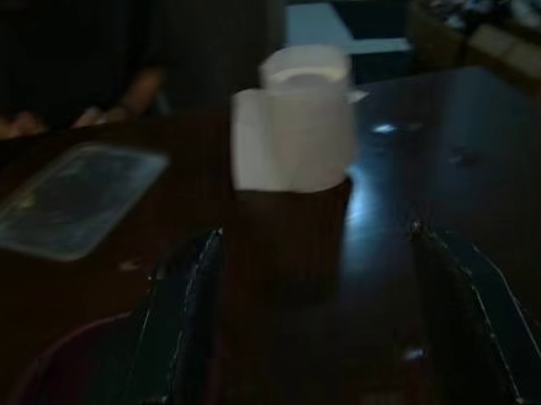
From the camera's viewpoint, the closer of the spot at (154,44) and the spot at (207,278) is the spot at (207,278).
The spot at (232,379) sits 12.7 inches from the camera.
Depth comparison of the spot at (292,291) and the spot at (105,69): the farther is the spot at (105,69).
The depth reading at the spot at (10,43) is 31.6 inches.
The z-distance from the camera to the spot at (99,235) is 17.5 inches.
